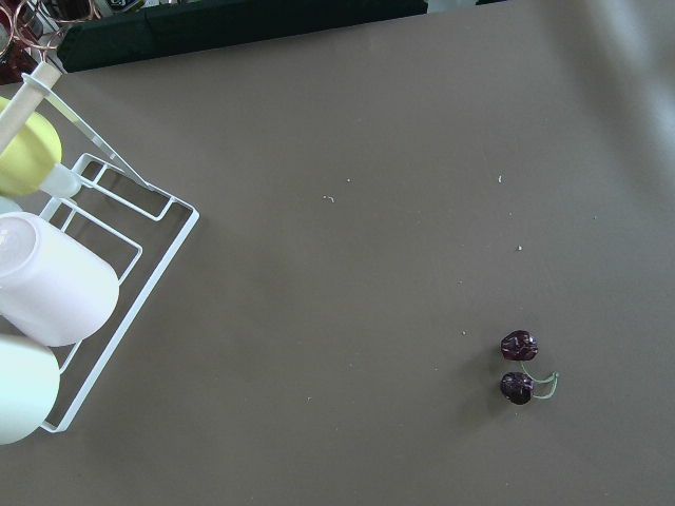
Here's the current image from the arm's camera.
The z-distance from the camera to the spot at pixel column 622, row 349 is 43.1 centimeters.
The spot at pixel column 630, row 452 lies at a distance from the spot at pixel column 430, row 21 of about 45.6 centimeters.
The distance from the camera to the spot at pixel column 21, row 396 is 31.8 centimeters.
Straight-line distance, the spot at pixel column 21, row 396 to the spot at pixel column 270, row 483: 20.0 centimeters.
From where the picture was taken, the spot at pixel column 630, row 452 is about 40.8 centimeters away.
